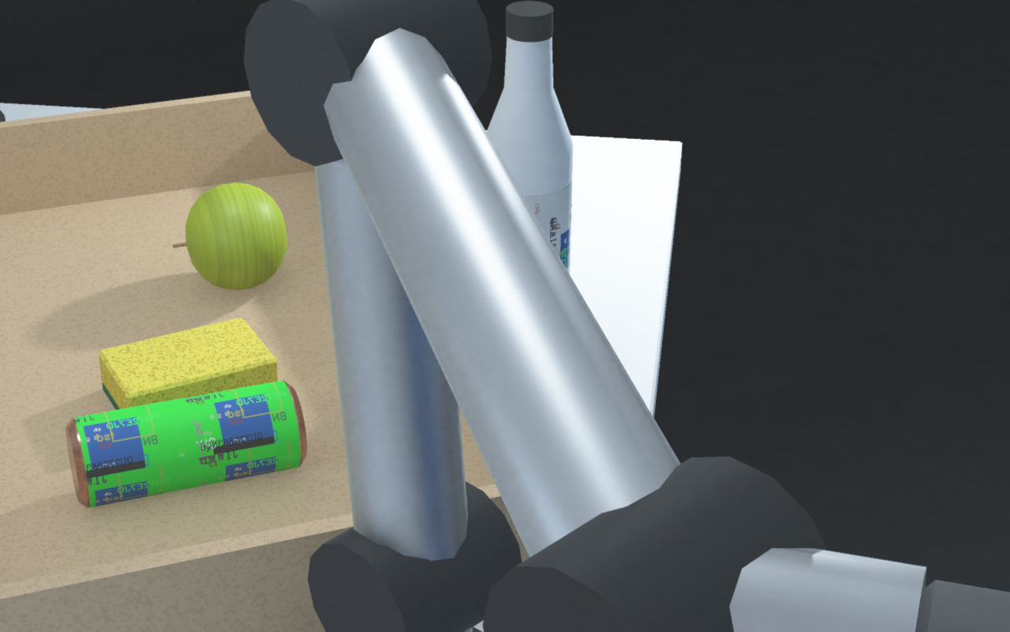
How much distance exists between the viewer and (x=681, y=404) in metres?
2.62

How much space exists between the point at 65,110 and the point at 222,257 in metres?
0.42

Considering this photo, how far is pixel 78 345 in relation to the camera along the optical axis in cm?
120.6

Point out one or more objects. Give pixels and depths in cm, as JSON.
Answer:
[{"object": "can", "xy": [185, 443], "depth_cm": 102.5}]

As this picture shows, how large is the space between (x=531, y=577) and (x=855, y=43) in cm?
363.6

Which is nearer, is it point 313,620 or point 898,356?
point 313,620

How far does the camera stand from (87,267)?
130.7cm

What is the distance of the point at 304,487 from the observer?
3.474 feet

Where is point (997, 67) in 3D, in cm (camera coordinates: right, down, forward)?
(106.4, -53.6, 383.7)

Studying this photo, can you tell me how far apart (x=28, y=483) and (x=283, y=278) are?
292mm

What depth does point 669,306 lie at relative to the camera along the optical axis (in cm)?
288.3

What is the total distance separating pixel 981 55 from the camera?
12.796 ft

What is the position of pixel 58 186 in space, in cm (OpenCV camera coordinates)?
(-34.9, -10.1, 138.9)

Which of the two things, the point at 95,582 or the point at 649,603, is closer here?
the point at 649,603

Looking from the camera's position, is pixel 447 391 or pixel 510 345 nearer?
pixel 510 345

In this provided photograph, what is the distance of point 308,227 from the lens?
4.485 feet

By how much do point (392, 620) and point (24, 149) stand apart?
0.70 m

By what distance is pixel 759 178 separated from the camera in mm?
3324
